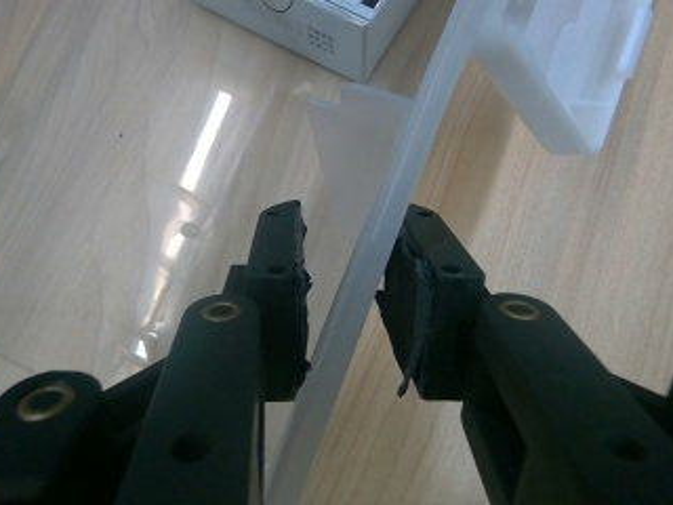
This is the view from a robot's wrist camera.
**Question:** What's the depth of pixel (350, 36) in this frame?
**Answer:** about 158 mm

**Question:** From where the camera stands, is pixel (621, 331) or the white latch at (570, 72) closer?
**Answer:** the white latch at (570, 72)

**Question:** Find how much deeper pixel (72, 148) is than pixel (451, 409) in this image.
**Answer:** about 28 mm

